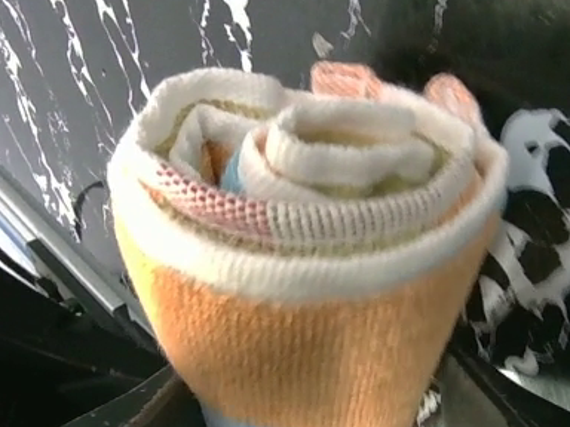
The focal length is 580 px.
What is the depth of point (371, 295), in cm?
8.5
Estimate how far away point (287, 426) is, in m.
0.111
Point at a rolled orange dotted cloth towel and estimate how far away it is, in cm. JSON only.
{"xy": [300, 349], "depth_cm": 9.2}
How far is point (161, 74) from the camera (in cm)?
19.5
